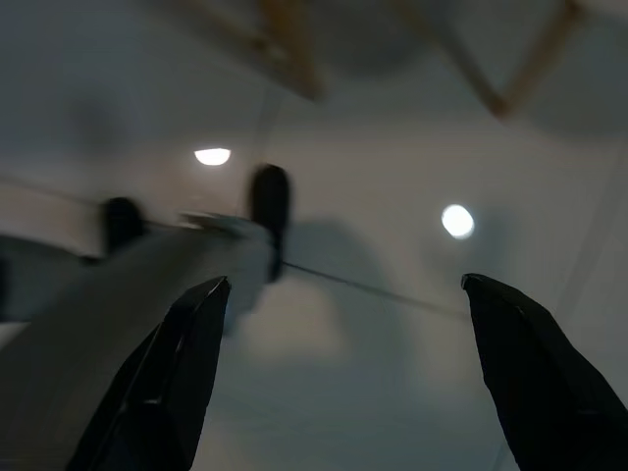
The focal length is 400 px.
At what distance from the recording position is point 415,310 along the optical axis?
64.4cm

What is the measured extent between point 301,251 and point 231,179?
16.5 centimetres

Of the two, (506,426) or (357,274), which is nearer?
(506,426)

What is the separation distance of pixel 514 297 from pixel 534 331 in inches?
0.48

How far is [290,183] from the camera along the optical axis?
2.080 ft

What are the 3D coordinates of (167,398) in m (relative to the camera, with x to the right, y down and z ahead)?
(-0.026, 0.030, 0.071)

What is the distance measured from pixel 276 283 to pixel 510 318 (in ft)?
1.868

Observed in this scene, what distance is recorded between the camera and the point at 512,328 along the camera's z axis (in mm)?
89

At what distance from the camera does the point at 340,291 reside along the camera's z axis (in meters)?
0.643

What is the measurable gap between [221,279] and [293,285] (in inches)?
21.10

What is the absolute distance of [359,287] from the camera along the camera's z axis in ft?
2.094

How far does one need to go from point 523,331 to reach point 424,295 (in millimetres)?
577

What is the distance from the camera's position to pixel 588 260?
0.636 m

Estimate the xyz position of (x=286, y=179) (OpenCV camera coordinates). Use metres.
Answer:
(-0.045, -0.082, 0.631)

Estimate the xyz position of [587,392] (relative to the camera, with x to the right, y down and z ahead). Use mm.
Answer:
(48, 28, 69)

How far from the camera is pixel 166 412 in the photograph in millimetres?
71

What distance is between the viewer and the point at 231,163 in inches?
25.41

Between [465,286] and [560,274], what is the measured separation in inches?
24.76

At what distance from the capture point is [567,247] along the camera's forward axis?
0.636 m
